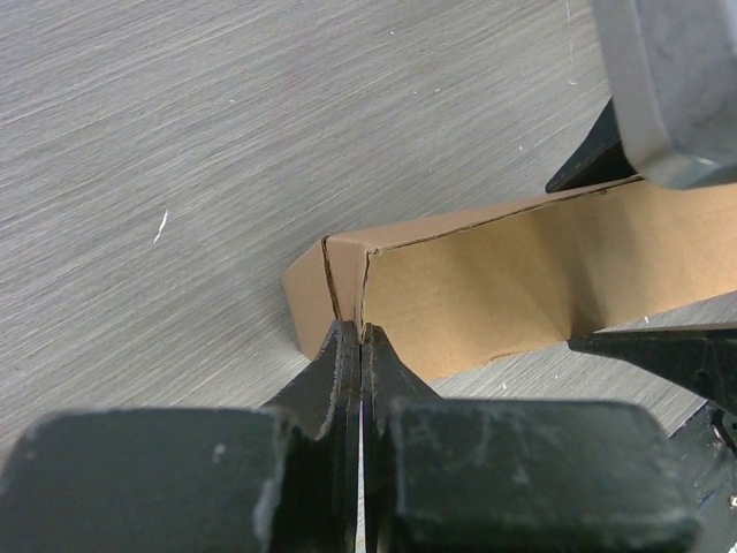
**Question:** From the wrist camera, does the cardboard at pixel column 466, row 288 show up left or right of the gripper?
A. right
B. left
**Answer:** A.

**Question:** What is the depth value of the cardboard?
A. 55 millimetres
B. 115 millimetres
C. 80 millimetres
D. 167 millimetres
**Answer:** D.

